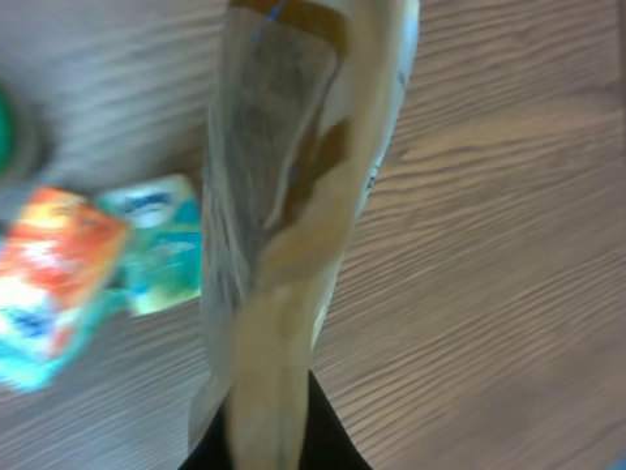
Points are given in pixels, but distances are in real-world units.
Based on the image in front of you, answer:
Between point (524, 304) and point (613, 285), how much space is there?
0.399ft

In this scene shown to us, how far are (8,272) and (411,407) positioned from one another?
321mm

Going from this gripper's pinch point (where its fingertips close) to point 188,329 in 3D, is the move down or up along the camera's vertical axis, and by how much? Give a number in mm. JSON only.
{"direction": "down", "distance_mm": 30}

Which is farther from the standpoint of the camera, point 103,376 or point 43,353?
point 103,376

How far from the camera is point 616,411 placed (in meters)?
0.486

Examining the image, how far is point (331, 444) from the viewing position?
0.200 feet

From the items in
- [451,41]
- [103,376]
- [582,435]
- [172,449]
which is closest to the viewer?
[103,376]

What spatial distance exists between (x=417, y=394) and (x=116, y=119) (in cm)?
32.1

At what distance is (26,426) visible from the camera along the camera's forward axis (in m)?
0.254

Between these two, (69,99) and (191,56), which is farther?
(191,56)

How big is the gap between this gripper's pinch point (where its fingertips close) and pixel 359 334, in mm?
253

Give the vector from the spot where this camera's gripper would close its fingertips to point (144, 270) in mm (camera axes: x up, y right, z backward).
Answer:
(13, -92, -145)

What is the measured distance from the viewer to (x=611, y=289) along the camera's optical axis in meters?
0.451

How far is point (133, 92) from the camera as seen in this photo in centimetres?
25.0

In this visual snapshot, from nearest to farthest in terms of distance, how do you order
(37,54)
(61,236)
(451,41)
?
(61,236) < (37,54) < (451,41)

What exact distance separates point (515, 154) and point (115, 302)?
1.112 feet

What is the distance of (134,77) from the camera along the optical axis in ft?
0.818

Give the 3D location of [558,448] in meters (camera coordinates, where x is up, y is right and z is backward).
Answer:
(-0.224, 0.258, -0.457)

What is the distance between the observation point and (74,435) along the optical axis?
0.873ft

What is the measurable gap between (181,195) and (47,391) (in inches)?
5.98

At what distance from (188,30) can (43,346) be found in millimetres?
199

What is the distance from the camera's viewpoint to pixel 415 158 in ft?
1.103

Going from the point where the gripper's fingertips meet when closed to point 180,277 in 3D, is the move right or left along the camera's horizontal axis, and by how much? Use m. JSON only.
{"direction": "left", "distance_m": 0.074}

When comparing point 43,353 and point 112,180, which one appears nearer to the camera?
point 43,353

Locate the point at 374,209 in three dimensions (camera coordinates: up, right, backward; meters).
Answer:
(0.020, 0.047, -0.329)

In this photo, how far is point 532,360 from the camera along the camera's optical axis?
42.2 centimetres

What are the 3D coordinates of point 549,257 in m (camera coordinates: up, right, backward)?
(-0.022, 0.222, -0.410)
